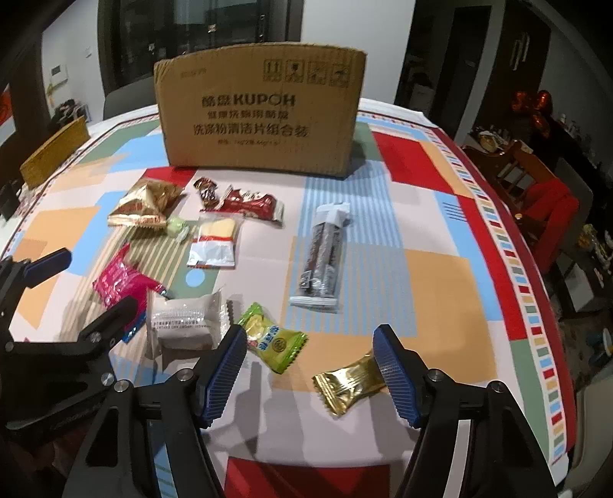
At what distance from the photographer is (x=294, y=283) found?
17.6 centimetres

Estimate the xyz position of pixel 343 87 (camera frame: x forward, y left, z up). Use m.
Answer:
(0.172, -0.030, 0.163)

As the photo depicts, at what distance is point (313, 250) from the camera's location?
0.584 ft

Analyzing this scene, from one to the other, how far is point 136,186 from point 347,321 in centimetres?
22.9

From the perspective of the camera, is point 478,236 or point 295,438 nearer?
point 295,438

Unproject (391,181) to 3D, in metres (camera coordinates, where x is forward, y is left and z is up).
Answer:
(0.271, -0.101, 0.103)

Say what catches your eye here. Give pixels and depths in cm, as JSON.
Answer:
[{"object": "white packet", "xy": [184, 320], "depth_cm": 12.5}, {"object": "long dark bar", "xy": [324, 251], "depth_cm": 17.5}, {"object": "green candy", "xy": [274, 339], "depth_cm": 13.8}, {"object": "gold candy", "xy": [349, 385], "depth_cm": 12.6}]

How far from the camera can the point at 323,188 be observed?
0.250m

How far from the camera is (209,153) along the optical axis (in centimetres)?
24.0

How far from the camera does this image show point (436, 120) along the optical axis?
2.455m

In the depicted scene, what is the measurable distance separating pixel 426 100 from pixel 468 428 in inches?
144.82

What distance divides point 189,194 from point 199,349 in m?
0.177

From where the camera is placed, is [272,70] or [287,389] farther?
[272,70]

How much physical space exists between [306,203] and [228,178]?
0.335 feet

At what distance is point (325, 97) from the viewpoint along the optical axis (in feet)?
0.596

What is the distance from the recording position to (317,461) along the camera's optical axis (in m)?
0.102

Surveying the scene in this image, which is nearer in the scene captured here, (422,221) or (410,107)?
(422,221)

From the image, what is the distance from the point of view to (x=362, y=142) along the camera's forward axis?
33.9cm
